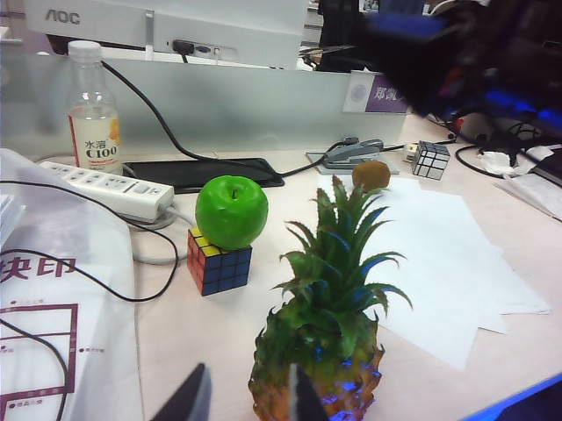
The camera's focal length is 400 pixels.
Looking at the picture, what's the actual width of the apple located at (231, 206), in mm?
75 mm, roughly.
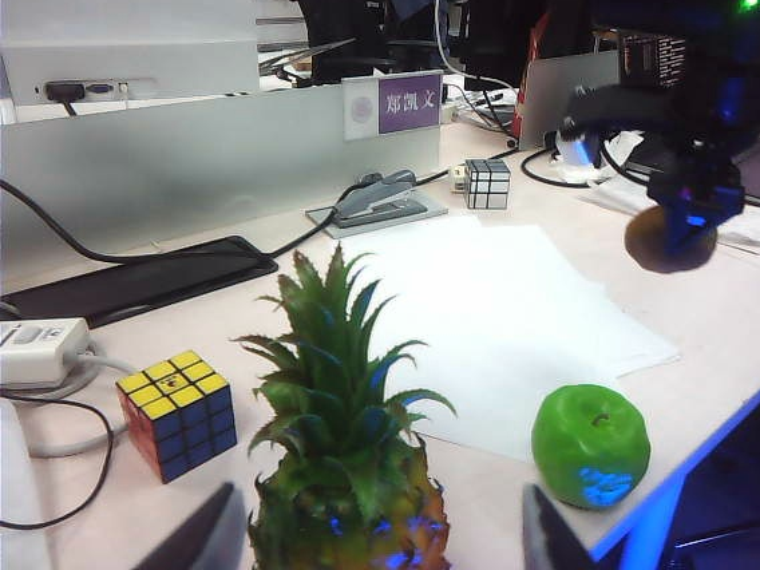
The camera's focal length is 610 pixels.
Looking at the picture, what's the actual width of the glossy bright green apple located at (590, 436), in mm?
78 mm, roughly.
